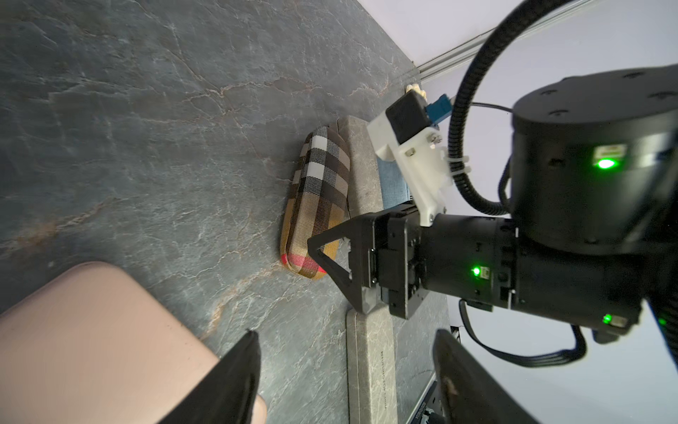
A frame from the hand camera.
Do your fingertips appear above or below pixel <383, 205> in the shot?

Below

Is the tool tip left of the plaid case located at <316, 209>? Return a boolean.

False

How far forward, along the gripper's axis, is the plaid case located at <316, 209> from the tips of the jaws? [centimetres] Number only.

15

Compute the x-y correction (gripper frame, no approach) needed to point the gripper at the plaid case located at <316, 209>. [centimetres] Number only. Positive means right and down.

-3, 2

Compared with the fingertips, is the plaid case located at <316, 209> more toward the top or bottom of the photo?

Top

